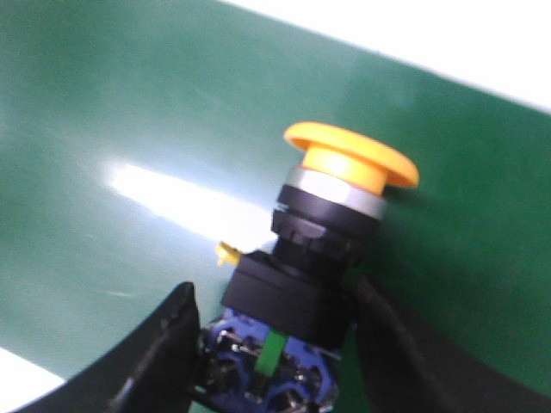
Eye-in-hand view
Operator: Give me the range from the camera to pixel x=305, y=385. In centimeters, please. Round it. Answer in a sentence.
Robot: That's 10 cm.
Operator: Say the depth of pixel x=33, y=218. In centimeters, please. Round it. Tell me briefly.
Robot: Somewhere near 16 cm.
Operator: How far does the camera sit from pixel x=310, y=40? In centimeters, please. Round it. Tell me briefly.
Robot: Close to 16 cm.
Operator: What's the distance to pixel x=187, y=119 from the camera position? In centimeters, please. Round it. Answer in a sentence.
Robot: Its depth is about 16 cm.
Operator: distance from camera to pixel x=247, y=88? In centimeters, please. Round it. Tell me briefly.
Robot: 16 cm or so.
